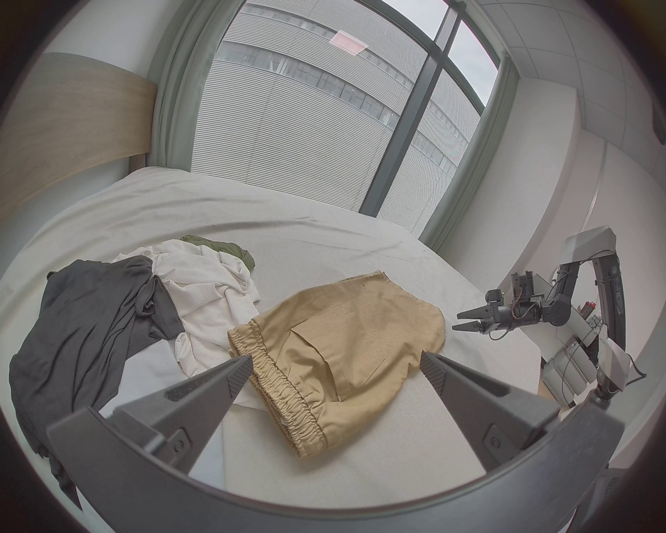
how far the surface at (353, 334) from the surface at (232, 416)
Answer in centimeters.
20.4cm.

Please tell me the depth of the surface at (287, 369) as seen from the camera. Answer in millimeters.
172mm.

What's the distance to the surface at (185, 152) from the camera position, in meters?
0.703m.

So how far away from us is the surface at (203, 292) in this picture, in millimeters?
200mm.

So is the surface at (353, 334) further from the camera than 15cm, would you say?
Yep.

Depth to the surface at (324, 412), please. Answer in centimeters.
15.3cm.

